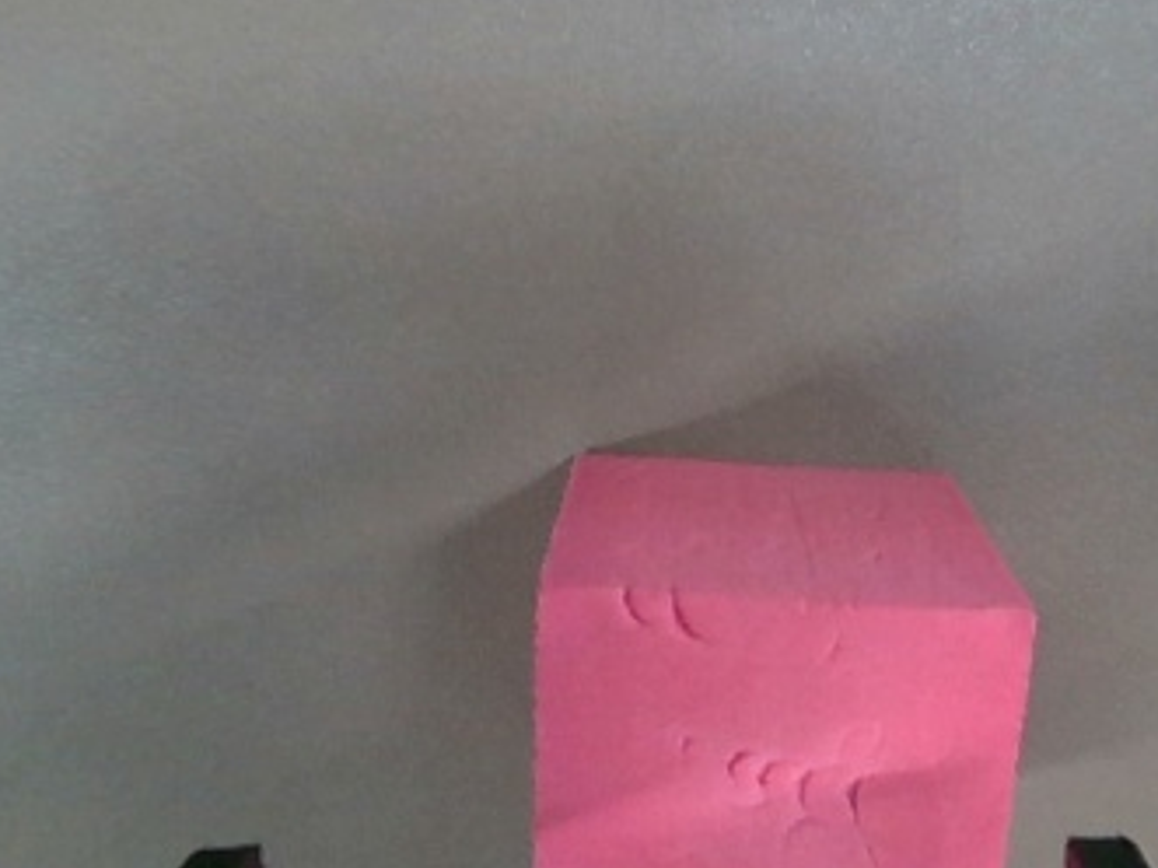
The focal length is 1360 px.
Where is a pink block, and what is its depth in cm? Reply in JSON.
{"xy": [785, 649], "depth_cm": 16.8}
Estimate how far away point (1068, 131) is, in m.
0.214
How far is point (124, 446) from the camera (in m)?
0.218
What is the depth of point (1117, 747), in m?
0.236
